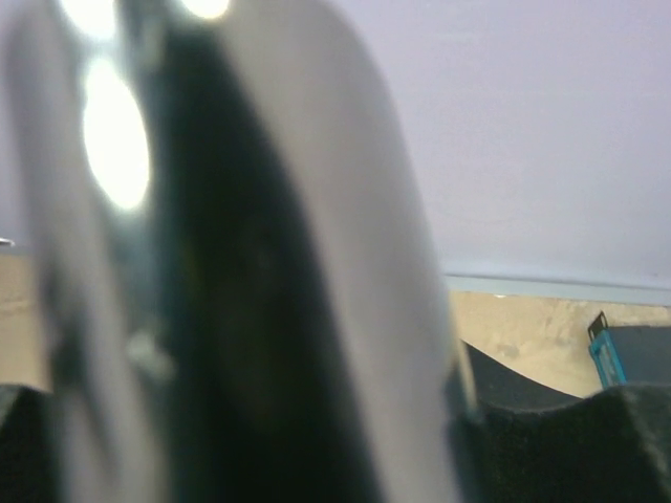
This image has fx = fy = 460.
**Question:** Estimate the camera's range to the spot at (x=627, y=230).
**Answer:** 46.3 centimetres or so.

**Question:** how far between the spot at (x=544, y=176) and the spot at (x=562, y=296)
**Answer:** My estimate is 16.5 centimetres.

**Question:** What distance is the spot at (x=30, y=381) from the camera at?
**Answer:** Its depth is about 51.9 centimetres.

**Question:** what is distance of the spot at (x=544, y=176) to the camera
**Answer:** Around 42.8 centimetres.

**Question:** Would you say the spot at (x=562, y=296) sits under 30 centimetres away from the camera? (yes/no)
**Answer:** no

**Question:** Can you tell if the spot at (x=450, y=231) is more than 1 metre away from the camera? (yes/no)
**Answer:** no

